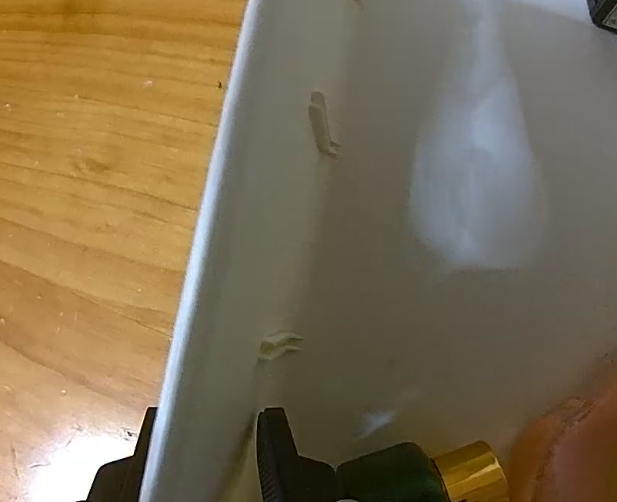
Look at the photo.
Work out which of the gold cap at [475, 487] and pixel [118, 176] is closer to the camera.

The gold cap at [475, 487] is closer.

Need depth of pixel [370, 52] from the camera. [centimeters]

14.4 cm.

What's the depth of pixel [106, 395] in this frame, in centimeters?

14.1 cm.

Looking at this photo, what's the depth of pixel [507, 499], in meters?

Around 0.103 m.

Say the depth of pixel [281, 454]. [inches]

3.5 in, roughly.

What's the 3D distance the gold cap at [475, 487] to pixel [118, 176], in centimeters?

It comes to 14.4 cm.

